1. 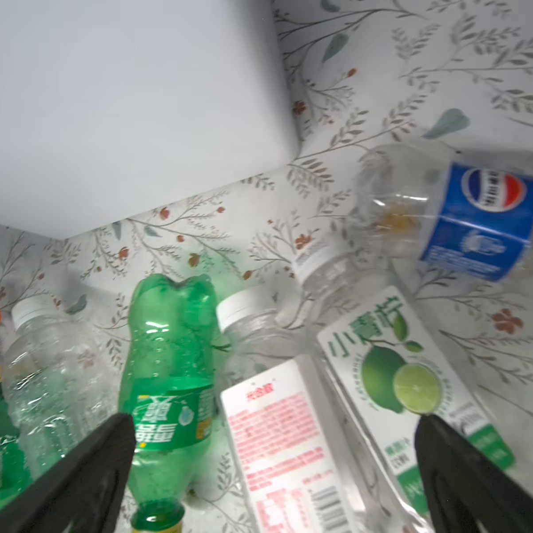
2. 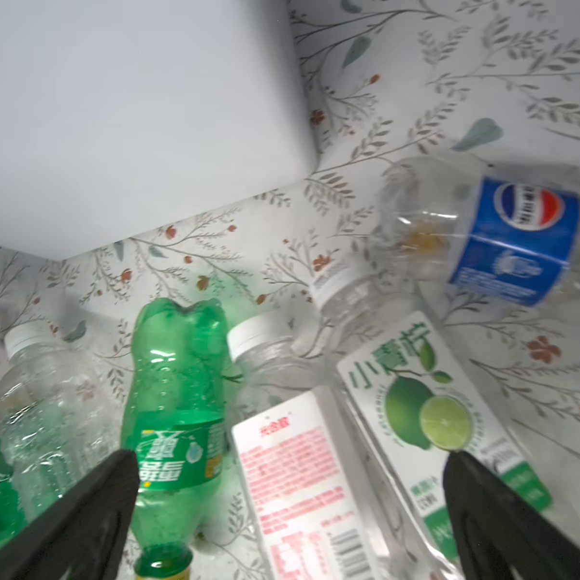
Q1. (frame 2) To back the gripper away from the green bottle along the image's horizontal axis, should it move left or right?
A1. right

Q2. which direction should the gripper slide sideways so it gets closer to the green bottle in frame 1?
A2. left

